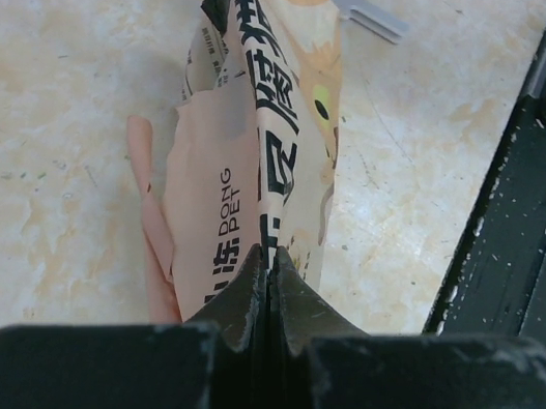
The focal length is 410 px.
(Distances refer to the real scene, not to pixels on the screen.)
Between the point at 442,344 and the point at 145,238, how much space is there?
0.291 metres

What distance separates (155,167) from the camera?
31.5 centimetres

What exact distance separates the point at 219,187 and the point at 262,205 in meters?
0.057

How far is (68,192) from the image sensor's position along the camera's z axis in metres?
0.302

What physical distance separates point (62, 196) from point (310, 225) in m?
0.211

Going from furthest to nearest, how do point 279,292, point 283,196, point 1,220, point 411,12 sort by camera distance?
point 411,12
point 1,220
point 283,196
point 279,292

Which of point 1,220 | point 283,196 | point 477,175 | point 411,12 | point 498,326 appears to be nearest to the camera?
point 283,196

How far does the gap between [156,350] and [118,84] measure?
1.088 feet

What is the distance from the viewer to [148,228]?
299 mm

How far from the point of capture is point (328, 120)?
196mm

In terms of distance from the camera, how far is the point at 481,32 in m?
0.390

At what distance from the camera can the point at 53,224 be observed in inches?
11.61

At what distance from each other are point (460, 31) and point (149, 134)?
0.305 m

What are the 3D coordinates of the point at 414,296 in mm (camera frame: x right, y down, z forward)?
(114, 74, 326)

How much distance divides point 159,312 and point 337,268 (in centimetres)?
13.9

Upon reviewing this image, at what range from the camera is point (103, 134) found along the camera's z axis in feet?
1.031

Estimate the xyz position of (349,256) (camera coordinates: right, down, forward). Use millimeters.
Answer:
(61, 41, 324)

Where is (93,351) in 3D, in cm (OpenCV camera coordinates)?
(-1.5, 1.2, 3.3)

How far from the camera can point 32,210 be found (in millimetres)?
295

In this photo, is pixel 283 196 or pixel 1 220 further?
pixel 1 220

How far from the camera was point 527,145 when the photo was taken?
1.208 ft

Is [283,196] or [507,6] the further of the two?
[507,6]

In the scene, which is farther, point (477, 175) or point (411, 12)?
point (411, 12)
